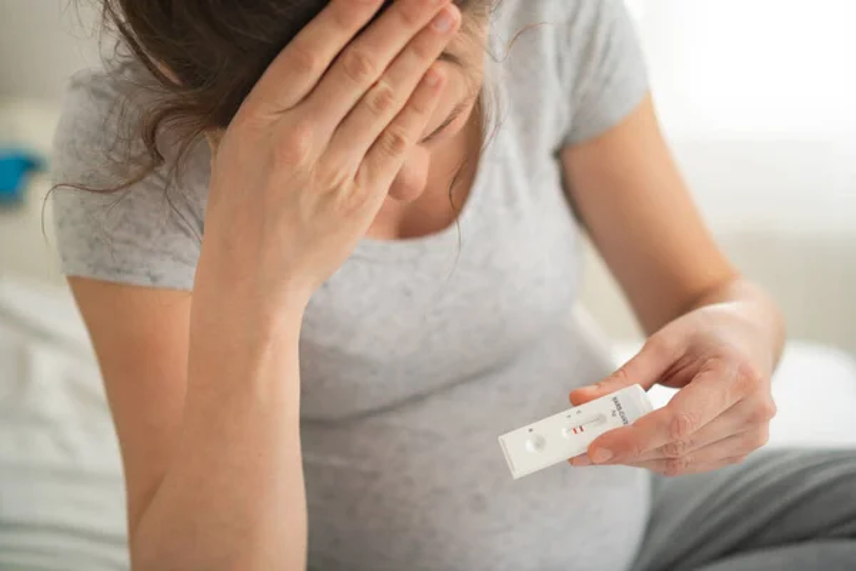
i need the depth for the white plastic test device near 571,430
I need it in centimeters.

50.7 centimeters

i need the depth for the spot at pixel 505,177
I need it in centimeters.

59.7 centimeters

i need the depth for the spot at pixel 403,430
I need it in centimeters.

60.7 centimeters

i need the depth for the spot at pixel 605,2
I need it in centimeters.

60.9 centimeters

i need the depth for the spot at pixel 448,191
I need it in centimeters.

58.7 centimeters

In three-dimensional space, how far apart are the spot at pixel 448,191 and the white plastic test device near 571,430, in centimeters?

14.4 centimeters

